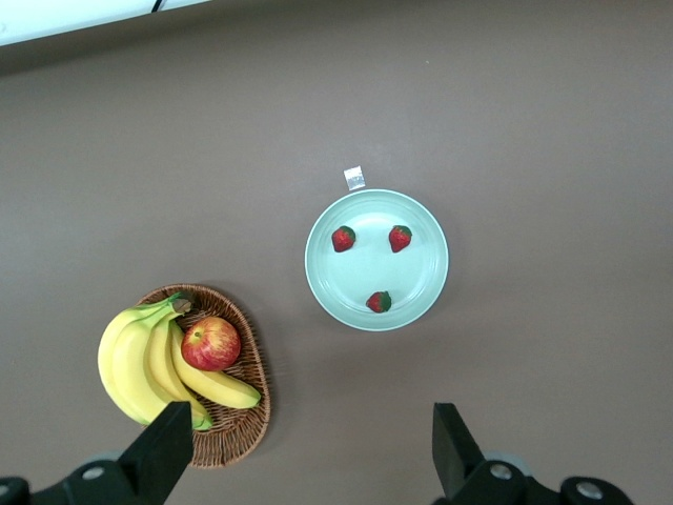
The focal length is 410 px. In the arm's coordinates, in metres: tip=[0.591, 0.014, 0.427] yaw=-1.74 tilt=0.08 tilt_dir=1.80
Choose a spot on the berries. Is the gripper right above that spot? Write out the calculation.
Berries: pixel (344, 239)
Spot straight below the gripper: (355, 264)
Offset right in the picture ≈ -0.014 m
Offset up in the picture ≈ 0.037 m
Picture right, in the arm's axes = (cos(yaw), sin(yaw)) = (cos(-1.74), sin(-1.74)) = (-0.168, -0.986)
Picture up, in the arm's axes = (-sin(yaw), cos(yaw)) = (0.986, -0.168)
Move = offset right × picture right + offset up × picture up = -0.014 × (-0.168, -0.986) + 0.037 × (0.986, -0.168) = (0.039, 0.008) m
Goal = tip + move = (0.591, 0.014) + (0.039, 0.008) = (0.630, 0.022) m
Length of the move = √(0.039² + 0.008²) = 0.040 m
Lined up (within 0.02 m)? 0.040 ≥ 0.02, so no
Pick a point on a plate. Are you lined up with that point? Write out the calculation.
Plate: pixel (326, 276)
Spot straight below the gripper: (355, 264)
Offset right in the picture ≈ -0.042 m
Offset up in the picture ≈ -0.016 m
Picture right, in the arm's axes = (cos(yaw), sin(yaw)) = (cos(-1.74), sin(-1.74)) = (-0.168, -0.986)
Picture up, in the arm's axes = (-sin(yaw), cos(yaw)) = (0.986, -0.168)
Move = offset right × picture right + offset up × picture up = -0.042 × (-0.168, -0.986) + (-0.016) × (0.986, -0.168) = (-0.009, 0.044) m
Goal = tip + move = (0.591, 0.014) + (-0.009, 0.044) = (0.582, 0.058) m
Length of the move = √((-0.009)² + 0.044²) = 0.045 m
Lined up (within 0.02 m)? 0.045 ≥ 0.02, so no
